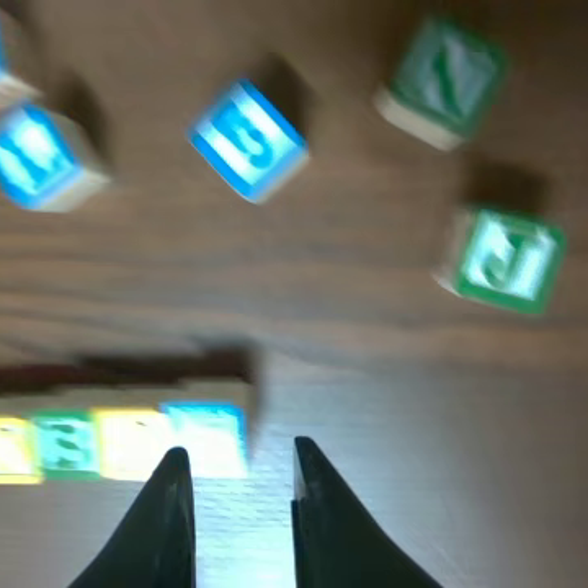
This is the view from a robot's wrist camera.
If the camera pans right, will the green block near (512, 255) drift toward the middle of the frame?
yes
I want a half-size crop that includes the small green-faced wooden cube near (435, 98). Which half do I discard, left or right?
left
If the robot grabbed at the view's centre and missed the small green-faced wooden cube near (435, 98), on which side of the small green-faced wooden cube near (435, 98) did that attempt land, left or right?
left
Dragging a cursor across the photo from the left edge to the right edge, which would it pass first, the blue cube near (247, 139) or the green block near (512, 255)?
the blue cube
